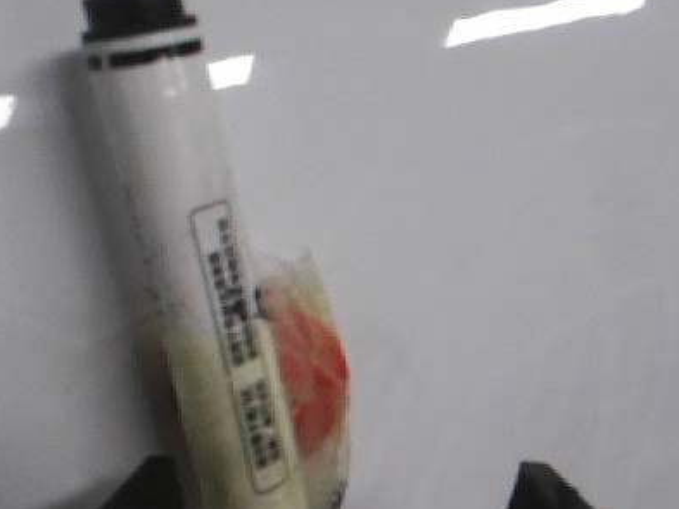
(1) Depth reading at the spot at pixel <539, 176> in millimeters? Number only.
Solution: 166
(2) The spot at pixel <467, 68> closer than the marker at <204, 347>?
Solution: Nope
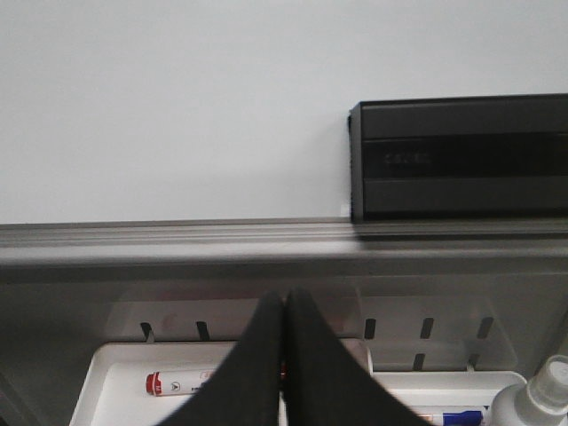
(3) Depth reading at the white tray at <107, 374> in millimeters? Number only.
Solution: 317
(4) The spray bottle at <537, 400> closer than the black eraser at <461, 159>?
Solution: Nope
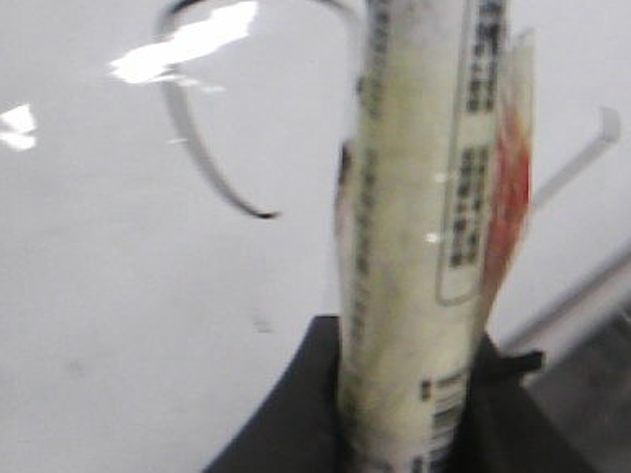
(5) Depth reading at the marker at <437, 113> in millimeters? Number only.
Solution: 72
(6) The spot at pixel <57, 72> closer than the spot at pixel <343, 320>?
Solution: Nope
